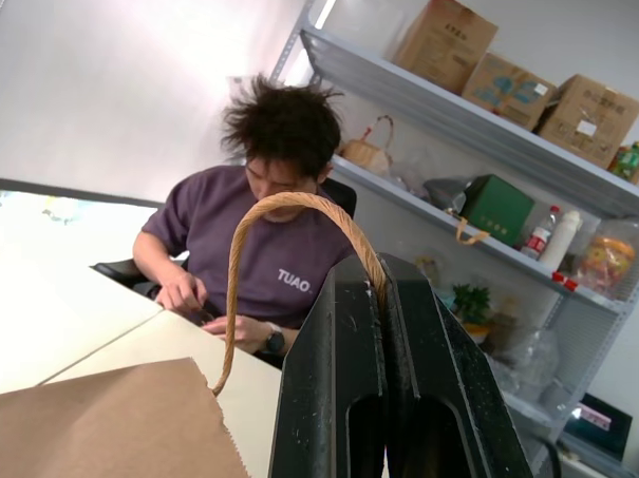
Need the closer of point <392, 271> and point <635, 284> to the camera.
point <392, 271>

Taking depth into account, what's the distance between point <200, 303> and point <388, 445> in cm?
approx. 84.7 cm

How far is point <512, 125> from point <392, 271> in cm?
approx. 149.8 cm

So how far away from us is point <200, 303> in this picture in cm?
approx. 86.3 cm

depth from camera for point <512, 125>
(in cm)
approx. 138.0 cm

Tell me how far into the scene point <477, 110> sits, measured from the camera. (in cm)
approx. 139.4 cm

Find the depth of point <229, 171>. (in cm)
approx. 96.9 cm

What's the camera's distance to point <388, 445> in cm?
approx. 6.2 cm

